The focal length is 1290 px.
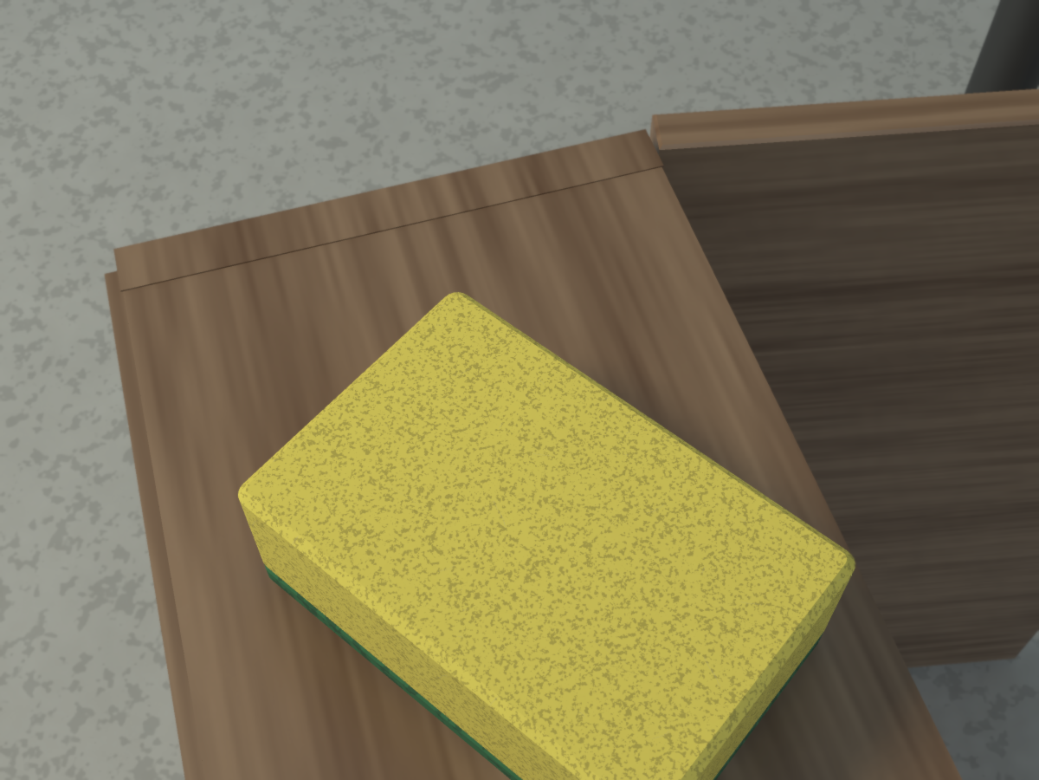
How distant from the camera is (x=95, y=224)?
36.64 inches

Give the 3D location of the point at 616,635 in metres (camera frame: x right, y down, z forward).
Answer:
(0.018, 0.046, 0.244)

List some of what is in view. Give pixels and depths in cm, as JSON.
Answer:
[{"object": "sponge", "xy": [542, 558], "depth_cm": 25.3}]

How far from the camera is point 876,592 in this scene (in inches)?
25.44

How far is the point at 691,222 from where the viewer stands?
1.294 ft

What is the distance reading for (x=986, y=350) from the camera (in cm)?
46.9

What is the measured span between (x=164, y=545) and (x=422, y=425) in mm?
73

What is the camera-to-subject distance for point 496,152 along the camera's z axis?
3.176ft

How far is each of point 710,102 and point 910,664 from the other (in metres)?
0.464

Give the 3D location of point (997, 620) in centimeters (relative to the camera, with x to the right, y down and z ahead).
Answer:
(25.6, 12.3, 69.2)

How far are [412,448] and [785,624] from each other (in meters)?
0.082

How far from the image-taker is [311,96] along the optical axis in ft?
3.285

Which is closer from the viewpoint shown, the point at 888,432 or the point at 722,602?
the point at 722,602

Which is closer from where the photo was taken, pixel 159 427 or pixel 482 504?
pixel 482 504

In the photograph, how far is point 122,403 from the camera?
0.847 m

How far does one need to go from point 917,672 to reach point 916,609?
0.091 m

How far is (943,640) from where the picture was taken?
710 mm

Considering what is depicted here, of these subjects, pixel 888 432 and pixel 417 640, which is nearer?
pixel 417 640
